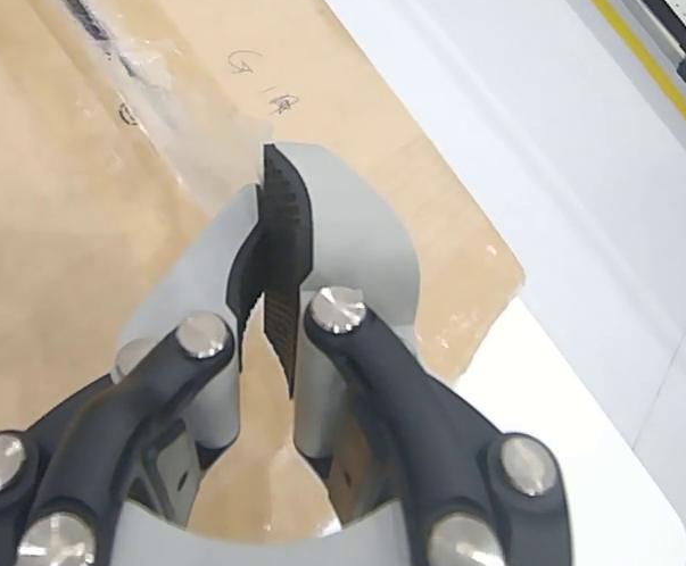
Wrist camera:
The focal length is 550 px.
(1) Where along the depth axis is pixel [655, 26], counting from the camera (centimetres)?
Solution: approx. 205.7 centimetres
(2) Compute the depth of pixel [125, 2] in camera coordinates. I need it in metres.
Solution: approx. 0.189 metres
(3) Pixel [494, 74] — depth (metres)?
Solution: approx. 1.523 metres
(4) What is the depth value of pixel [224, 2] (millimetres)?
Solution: approx. 215 millimetres
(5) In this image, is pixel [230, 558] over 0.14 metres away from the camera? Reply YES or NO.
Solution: NO
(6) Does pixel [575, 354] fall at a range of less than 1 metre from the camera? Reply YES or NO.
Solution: NO
